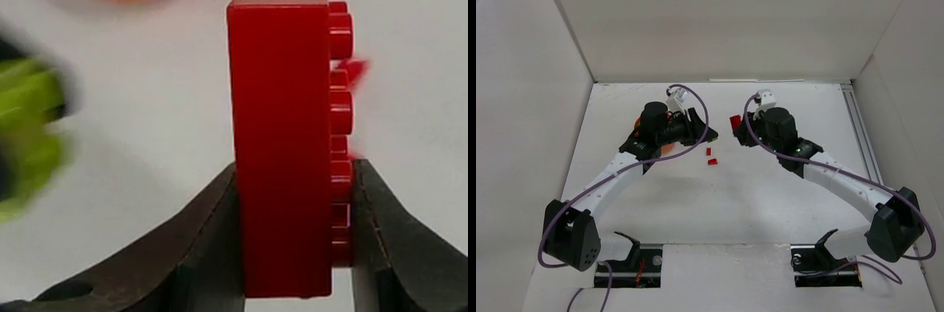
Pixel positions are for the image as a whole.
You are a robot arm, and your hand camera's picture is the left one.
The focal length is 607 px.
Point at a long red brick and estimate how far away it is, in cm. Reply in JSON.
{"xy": [282, 130], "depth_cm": 11.9}
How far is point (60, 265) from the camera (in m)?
0.399
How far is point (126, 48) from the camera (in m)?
0.429
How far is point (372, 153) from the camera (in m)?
0.354
